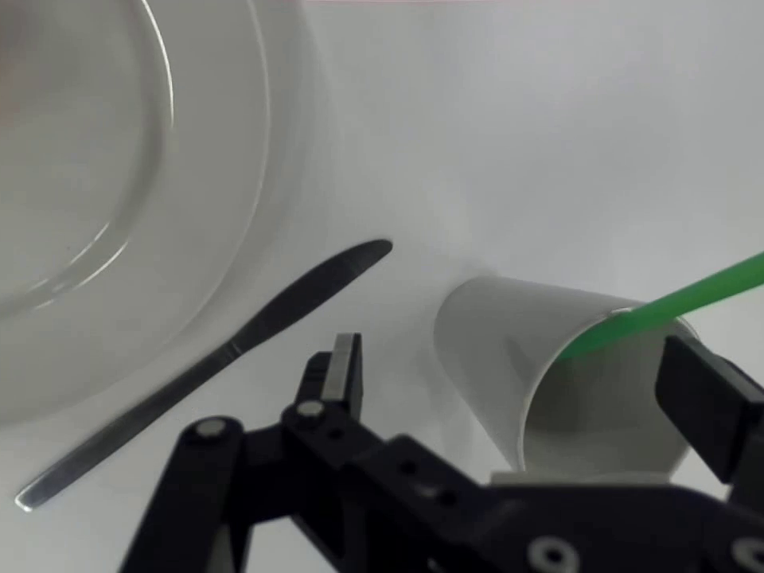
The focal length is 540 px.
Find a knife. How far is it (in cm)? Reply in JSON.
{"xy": [201, 372], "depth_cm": 25.5}
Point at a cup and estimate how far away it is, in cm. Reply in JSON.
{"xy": [499, 339], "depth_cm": 22.1}
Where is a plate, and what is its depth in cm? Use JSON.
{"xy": [216, 159], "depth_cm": 21.7}
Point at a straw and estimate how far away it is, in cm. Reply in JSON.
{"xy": [734, 278], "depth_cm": 14.5}
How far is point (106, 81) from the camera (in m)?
0.207
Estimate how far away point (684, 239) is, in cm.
33.5
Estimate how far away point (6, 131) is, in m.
0.201
